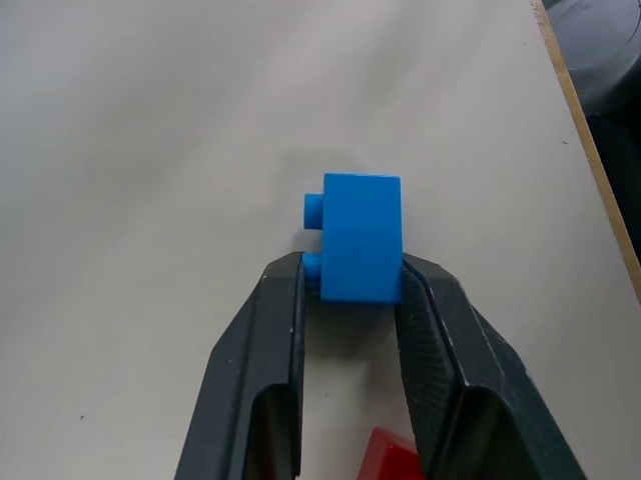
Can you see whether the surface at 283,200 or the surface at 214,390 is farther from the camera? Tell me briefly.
The surface at 283,200 is further.

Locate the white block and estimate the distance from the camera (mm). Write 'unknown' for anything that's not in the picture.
unknown

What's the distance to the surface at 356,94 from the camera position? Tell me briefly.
About 129 millimeters from the camera.

